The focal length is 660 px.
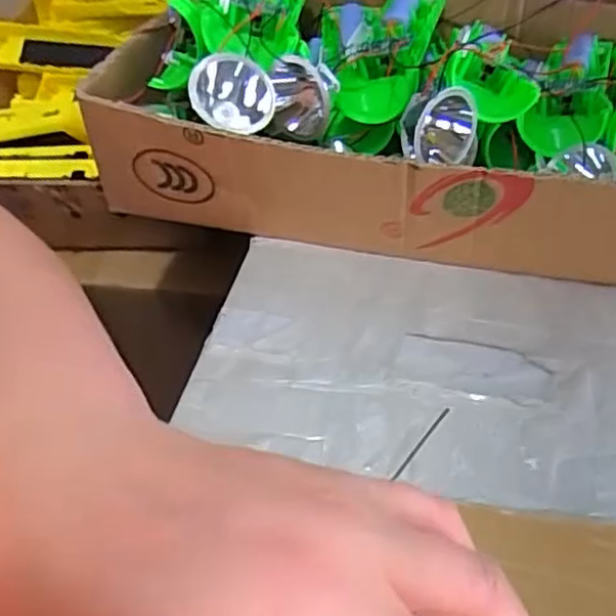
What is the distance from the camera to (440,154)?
0.340m

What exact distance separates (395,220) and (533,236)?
0.074 metres

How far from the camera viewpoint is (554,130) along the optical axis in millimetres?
381

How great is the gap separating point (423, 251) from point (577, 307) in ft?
0.299

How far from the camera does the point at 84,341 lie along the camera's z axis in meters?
0.259

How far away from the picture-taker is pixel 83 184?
47.1 centimetres

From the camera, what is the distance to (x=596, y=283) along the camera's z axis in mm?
354

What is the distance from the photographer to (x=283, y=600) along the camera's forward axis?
142mm

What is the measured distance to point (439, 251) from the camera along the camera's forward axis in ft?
1.201

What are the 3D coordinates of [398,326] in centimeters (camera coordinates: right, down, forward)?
(4.8, 1.0, 34.2)

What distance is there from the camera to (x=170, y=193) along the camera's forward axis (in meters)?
0.388

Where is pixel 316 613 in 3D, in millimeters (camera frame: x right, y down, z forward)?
(2, 65, 143)

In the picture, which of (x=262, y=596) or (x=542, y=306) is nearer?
(x=262, y=596)

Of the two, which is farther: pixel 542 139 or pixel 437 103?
pixel 542 139

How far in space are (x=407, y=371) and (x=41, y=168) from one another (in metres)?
0.302

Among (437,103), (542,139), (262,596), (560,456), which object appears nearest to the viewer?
(262,596)

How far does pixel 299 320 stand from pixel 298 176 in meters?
0.075

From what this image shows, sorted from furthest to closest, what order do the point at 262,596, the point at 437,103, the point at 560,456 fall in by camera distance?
the point at 437,103
the point at 560,456
the point at 262,596

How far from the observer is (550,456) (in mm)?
285

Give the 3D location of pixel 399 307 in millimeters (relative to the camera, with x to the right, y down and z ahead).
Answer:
(50, 0, 350)

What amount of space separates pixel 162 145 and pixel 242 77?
0.055 meters

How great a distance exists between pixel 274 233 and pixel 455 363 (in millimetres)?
133

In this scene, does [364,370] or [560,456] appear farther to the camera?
[364,370]
